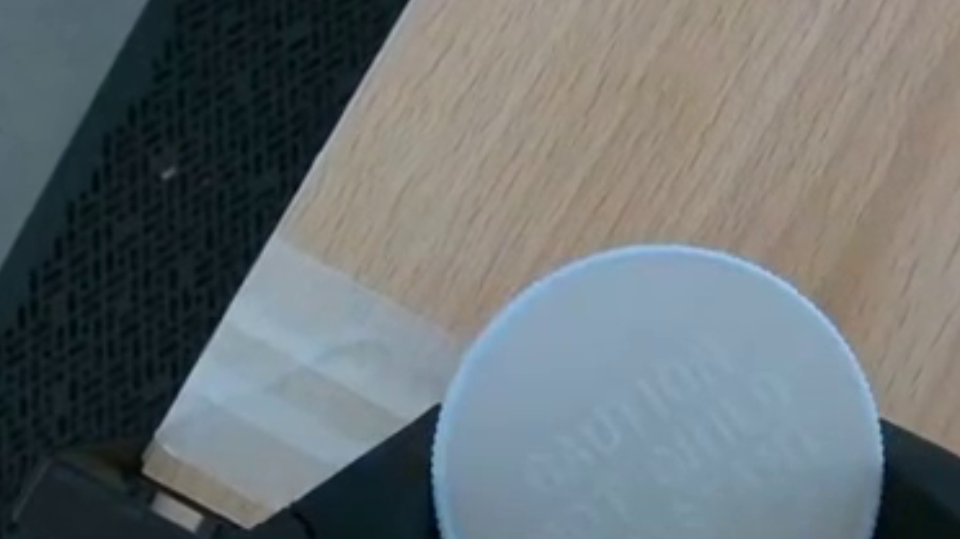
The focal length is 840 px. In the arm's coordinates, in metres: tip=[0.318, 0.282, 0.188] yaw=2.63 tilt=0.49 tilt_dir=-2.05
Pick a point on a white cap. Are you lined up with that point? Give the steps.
White cap: pixel (656, 462)
Where the gripper would land: (635, 439)
Error right in the picture ≈ 0.000 m
Error up in the picture ≈ -0.001 m
Picture right, in the arm's axes = (cos(yaw), sin(yaw)) = (cos(2.63), sin(2.63)) = (-0.872, 0.490)
Picture up, in the arm's axes = (-sin(yaw), cos(yaw)) = (-0.490, -0.872)
Move = error right × picture right + error up × picture up = 0.000 × (-0.872, 0.490) + (-0.001) × (-0.490, -0.872) = (0.000, 0.001) m
Target = tip + move = (0.318, 0.282) + (0.000, 0.001) = (0.318, 0.283) m
Length of the move = √(0.000² + 0.001²) = 0.001 m
Lined up (within 0.02 m)? 0.001 < 0.02, so yes
